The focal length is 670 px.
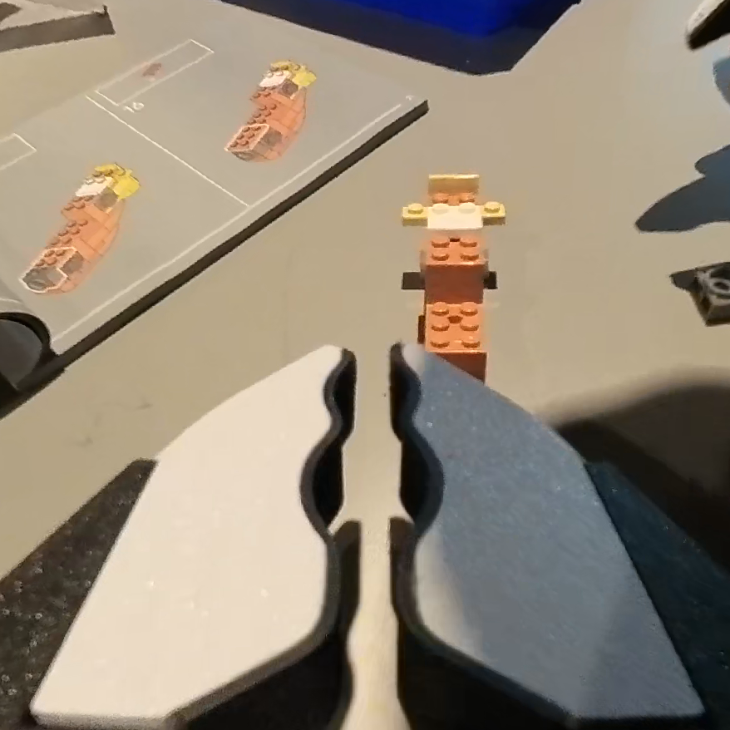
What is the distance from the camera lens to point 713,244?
23.2cm

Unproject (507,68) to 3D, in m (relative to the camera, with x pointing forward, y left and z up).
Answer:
(0.305, -0.064, 0.130)

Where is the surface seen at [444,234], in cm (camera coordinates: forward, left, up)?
(19.7, -2.3, 3.7)

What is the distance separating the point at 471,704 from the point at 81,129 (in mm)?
295

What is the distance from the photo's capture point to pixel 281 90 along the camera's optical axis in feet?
0.988

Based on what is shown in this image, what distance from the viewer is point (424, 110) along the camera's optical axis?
28.9 centimetres

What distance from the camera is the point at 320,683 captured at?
0.071 metres

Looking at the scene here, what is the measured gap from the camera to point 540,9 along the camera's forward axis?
0.332 metres

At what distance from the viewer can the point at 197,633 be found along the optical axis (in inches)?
2.70

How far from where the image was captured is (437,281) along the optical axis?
0.189 m

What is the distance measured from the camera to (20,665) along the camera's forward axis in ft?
0.215

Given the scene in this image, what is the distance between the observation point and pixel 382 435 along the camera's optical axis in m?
0.197

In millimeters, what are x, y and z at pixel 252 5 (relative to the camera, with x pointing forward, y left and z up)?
(357, 57, 182)
